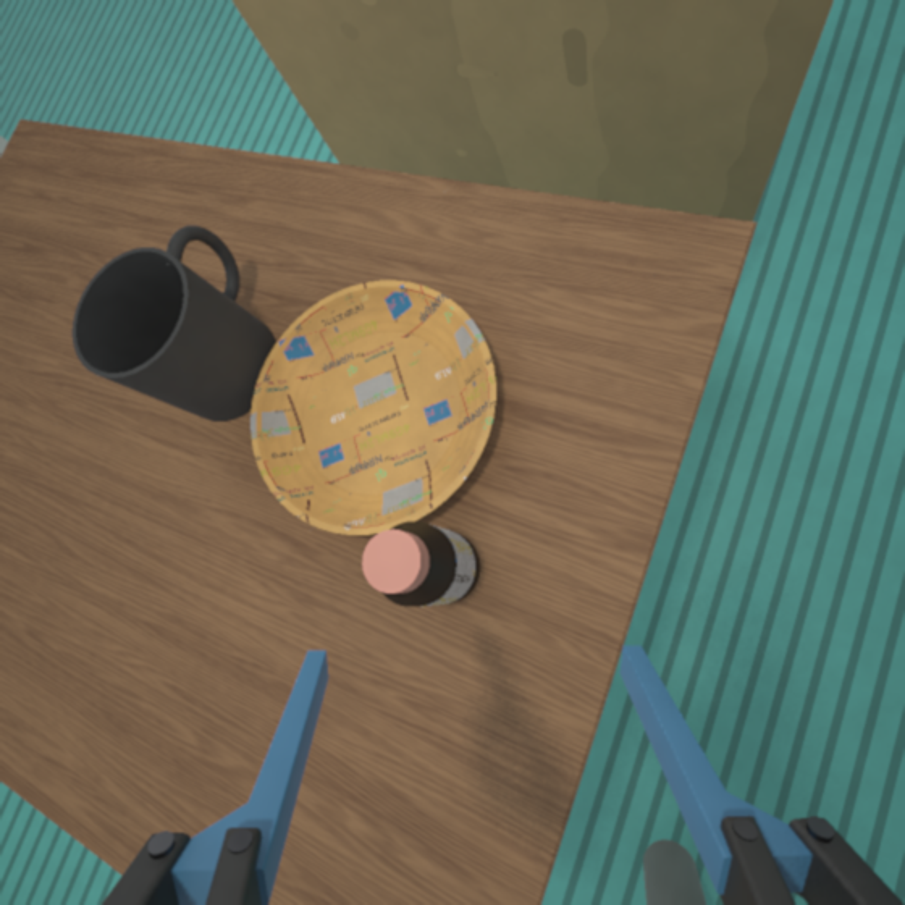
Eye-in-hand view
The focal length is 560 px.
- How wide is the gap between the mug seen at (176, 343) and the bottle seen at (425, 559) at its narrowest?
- 169 mm.
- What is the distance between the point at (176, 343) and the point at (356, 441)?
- 126 mm.
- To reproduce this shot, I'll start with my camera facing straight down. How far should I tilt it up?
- 21 degrees.
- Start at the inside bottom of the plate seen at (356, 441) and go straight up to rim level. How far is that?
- 21 mm.
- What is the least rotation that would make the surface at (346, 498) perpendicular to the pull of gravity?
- 35 degrees.
